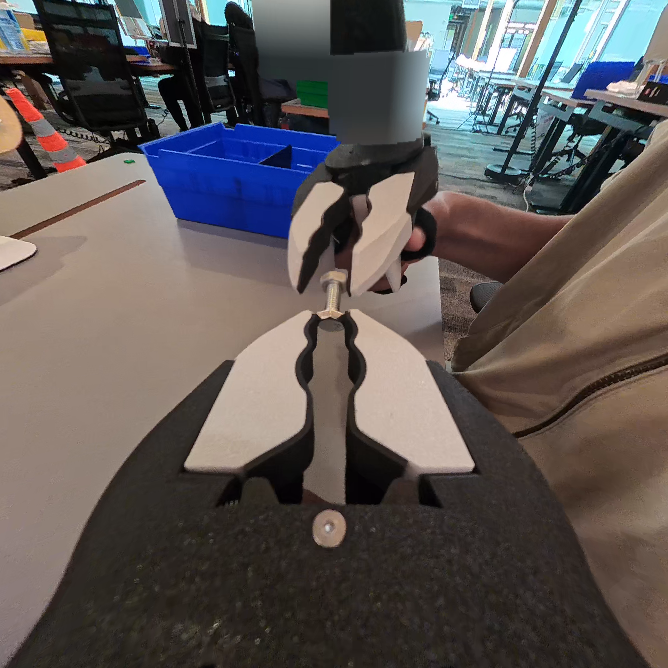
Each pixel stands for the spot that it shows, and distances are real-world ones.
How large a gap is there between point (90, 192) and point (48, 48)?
8.366 ft

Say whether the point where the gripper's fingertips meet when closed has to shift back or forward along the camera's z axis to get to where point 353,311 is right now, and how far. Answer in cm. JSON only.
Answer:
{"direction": "back", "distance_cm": 2.0}

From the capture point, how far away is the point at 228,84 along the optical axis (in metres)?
3.120

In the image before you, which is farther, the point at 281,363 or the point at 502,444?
the point at 281,363

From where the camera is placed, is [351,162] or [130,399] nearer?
[351,162]

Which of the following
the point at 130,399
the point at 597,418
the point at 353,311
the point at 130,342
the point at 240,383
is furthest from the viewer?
the point at 130,342

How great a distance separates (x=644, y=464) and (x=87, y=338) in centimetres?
43.3

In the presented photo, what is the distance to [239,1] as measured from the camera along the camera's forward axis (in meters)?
4.482

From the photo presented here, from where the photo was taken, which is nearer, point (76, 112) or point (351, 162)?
point (351, 162)

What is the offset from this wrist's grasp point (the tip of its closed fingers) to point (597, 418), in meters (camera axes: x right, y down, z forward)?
(0.176, 0.066, 0.042)

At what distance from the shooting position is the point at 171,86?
2914 millimetres

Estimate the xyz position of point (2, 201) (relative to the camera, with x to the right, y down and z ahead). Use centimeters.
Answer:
(-54.9, -21.9, 46.5)

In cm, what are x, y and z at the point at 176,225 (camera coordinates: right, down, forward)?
(-25.0, -17.2, 44.4)

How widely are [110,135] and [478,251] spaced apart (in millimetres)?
3317

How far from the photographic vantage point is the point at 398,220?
15.3 cm

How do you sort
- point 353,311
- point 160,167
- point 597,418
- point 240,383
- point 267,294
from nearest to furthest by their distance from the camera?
point 240,383, point 353,311, point 597,418, point 267,294, point 160,167

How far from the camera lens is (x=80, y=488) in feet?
0.604

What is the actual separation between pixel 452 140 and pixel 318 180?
539.4 cm

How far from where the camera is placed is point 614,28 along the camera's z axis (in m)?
3.636

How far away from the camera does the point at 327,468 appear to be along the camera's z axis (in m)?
0.203

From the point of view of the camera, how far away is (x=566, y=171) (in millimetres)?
2961

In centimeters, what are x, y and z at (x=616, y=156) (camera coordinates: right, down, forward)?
(201.9, -127.3, 200.4)

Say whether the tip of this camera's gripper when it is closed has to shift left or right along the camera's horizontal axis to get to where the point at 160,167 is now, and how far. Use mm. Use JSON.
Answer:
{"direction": "left", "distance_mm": 243}

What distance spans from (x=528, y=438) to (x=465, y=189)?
3270 millimetres

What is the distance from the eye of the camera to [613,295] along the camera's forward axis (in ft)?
0.640

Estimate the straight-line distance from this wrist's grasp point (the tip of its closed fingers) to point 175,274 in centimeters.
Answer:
29.9

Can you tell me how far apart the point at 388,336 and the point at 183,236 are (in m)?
0.431
